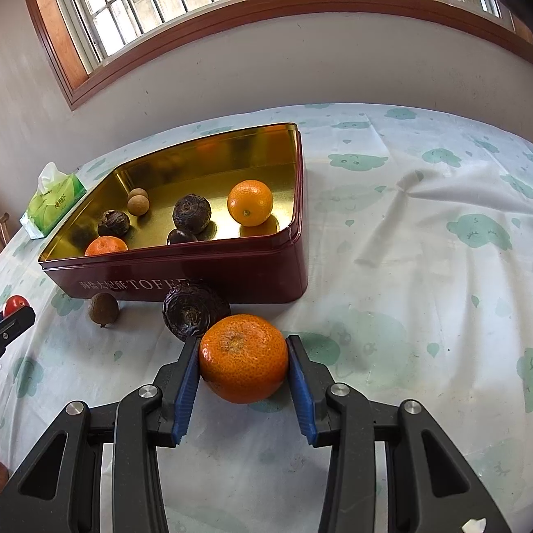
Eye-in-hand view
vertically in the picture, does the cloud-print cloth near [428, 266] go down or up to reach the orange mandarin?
Down.
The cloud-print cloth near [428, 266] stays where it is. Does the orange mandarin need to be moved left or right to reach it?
Right.
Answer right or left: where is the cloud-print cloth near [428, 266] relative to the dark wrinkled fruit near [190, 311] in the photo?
Right.
